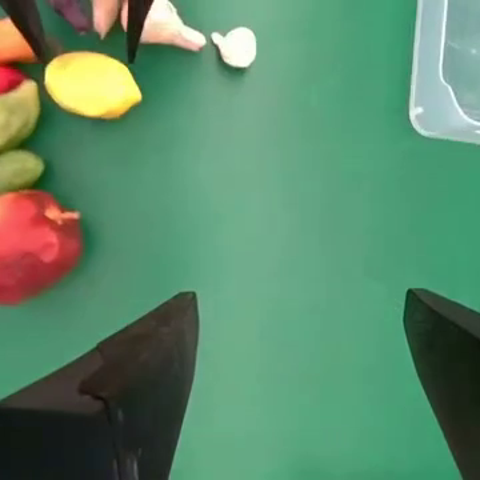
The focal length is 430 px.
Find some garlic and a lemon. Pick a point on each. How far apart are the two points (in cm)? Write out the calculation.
Garlic: pixel (236, 44), depth ≈ 37.6 cm
Lemon: pixel (91, 86), depth ≈ 32.6 cm
Difference across the image ≈ 12.1 cm
Depth difference = 37.6 − 32.6 = 5.0 cm
Straight-line distance = √(difference across the image² + depth difference²) = √(12.1² + 5.0²) = 13.1 cm
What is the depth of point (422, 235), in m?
0.435
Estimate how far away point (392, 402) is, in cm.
42.9
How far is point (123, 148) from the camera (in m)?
0.380
